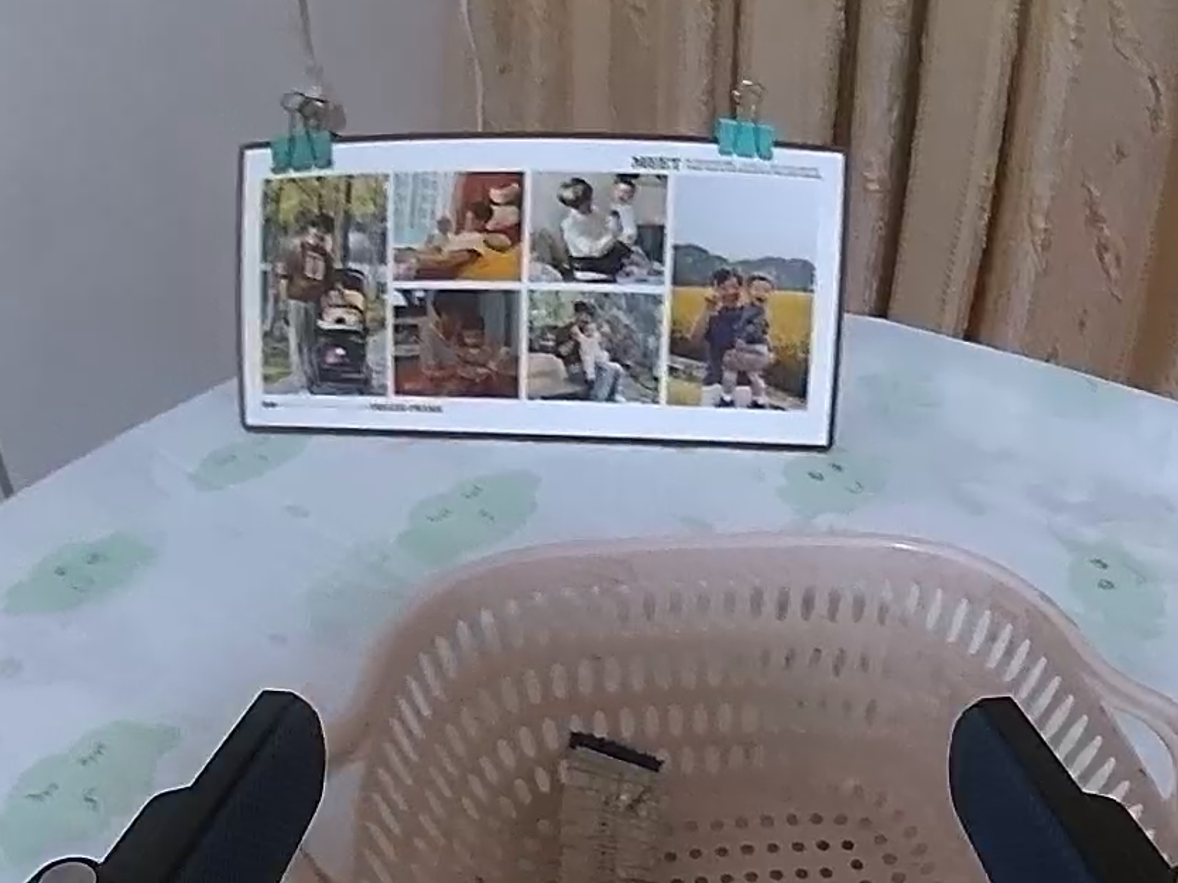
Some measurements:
> the photo card at <538, 291>, width
Round it. Say it as you would aloud.
fourteen centimetres
> How far does the pink perforated basket at <771, 620> lie from the point of view of this shot? Round it. Say it as you would aloud.
twenty-two centimetres
